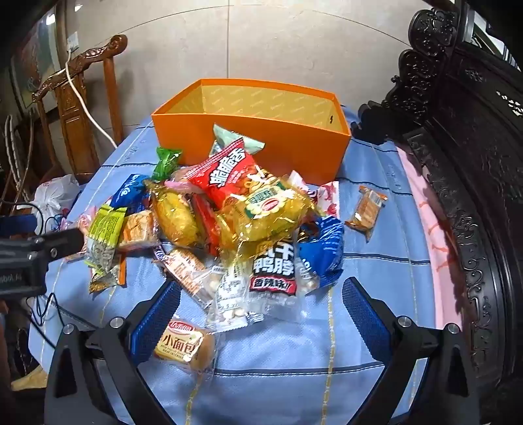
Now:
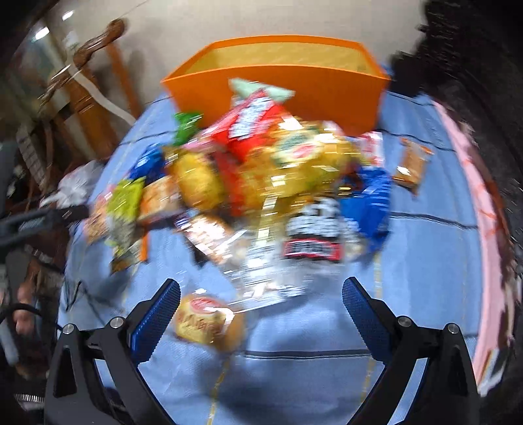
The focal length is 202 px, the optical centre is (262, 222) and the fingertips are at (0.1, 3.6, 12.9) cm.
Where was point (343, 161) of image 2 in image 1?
[303, 214]
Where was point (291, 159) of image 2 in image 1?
[260, 211]
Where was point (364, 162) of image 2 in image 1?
[320, 214]
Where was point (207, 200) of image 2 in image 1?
[185, 238]
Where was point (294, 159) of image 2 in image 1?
[262, 211]
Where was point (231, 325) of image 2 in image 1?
[203, 345]
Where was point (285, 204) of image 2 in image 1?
[252, 247]
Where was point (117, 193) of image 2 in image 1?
[100, 217]
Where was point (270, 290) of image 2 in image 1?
[237, 316]
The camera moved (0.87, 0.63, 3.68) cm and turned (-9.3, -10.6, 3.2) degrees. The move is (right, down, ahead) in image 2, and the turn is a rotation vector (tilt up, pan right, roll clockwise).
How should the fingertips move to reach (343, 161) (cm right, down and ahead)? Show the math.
Match in image 1: (303, 214)
Lens distortion: too large to triangulate
Depth ≈ 15.0 cm
Right of the camera ≈ 6.6 cm
Down from the camera ≈ -4.9 cm
From the fingertips = (right, down, depth) − fingertips = (6.6, -4.9, 15.0) − (0.1, 3.6, 12.9) = (6.5, -8.5, 2.1) cm
Would closing now pinch that exact spot? no
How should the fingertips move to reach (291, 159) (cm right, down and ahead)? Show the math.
Match in image 1: (260, 211)
Lens distortion: too large to triangulate
Depth ≈ 14.9 cm
Right of the camera ≈ 2.2 cm
Down from the camera ≈ -4.8 cm
From the fingertips = (right, down, depth) − fingertips = (2.2, -4.8, 14.9) − (0.1, 3.6, 12.9) = (2.1, -8.4, 2.0) cm
Would closing now pinch that exact spot? no
